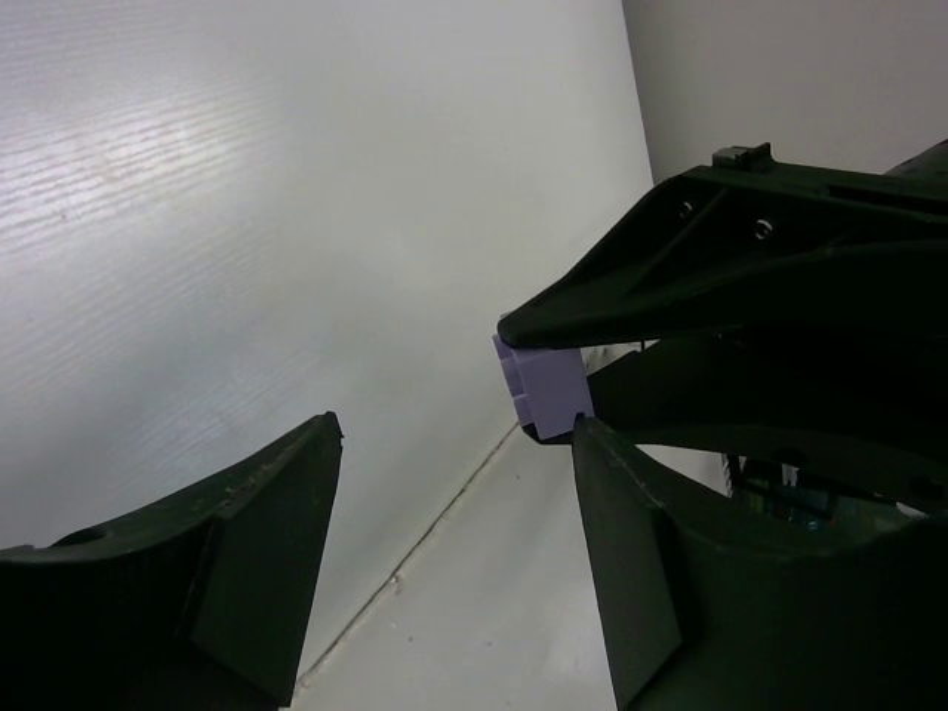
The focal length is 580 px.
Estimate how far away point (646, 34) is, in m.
0.769
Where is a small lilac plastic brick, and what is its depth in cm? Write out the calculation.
Location: (548, 385)
Opposite edges: (510, 390), (584, 367)
Size in the image = sqrt((584 - 510)^2 + (390 - 367)^2) = 77 px
Actual size: about 2.4 cm
Distance from the camera = focal length * actual size / size in the image = 580 * 2.4 / 77 = 18.1 cm
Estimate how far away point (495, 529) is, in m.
0.545
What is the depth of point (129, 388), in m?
0.295
